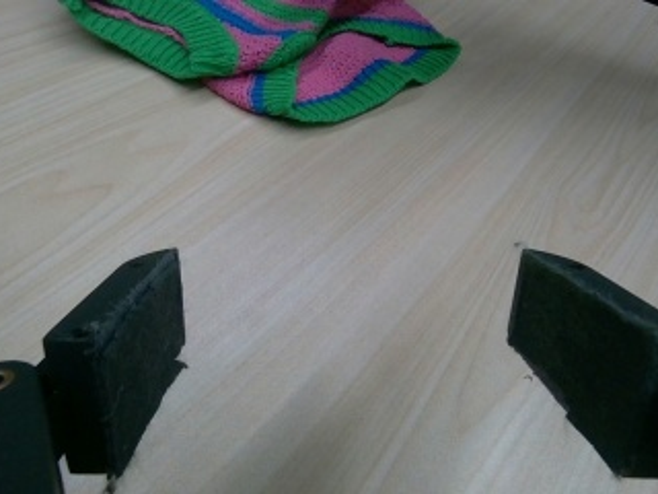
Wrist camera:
3D distance between point column 576, row 433 and point column 564, row 387: 9 cm.
3D distance between point column 624, row 120 and point column 379, row 346: 23 cm.
3D distance between point column 447, row 101 and point column 293, row 252: 14 cm.
point column 447, row 101 z distance from camera: 26 cm.
nearest to cam (point column 500, row 101|point column 379, row 346): Point column 379, row 346.
point column 624, row 120 depth (from camera): 28 cm.
camera-to-point column 564, row 387 distance: 8 cm.
estimated depth of point column 576, row 433: 15 cm.
